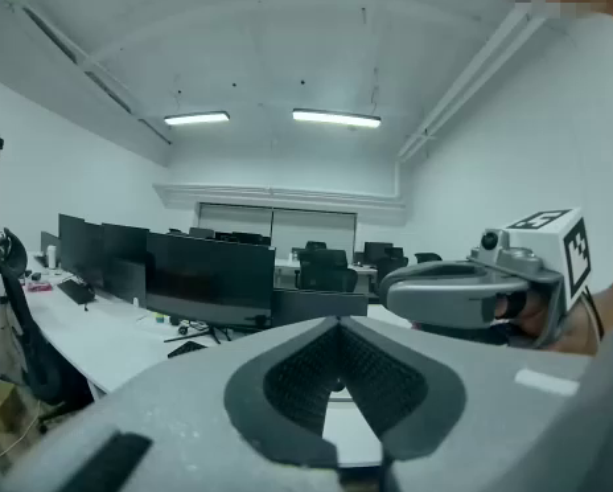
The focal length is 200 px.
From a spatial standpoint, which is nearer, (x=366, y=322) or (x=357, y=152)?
(x=366, y=322)

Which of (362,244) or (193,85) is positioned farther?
(362,244)

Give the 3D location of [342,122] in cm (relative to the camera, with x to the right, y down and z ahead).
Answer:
(46.2, -168.9, 237.9)

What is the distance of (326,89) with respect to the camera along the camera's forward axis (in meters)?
2.412

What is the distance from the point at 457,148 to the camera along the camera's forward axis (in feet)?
6.421

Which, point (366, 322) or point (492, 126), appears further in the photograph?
point (492, 126)

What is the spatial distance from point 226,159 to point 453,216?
4287 mm

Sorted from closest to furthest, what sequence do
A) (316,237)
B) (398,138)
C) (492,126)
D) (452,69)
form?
(492,126), (452,69), (398,138), (316,237)

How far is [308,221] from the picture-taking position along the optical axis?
4230 mm

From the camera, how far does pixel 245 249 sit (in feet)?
2.636

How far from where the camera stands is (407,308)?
4.84 inches

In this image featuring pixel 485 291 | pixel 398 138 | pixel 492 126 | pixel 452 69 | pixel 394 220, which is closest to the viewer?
pixel 485 291

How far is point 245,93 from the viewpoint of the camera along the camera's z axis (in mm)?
2664

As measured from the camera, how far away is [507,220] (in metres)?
1.310

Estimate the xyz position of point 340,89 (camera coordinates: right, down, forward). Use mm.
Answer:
(432, -2288, 2367)

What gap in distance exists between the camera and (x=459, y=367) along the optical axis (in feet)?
0.159

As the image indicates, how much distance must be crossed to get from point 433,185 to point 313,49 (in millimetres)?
2583

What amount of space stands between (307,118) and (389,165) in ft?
6.346

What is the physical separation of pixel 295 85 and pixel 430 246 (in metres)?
3.251

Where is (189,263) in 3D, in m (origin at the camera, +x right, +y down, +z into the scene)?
(-0.500, 0.084, 0.820)

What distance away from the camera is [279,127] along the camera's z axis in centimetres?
351.5

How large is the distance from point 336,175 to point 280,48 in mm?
2324

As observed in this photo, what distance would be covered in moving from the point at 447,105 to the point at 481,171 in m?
0.918
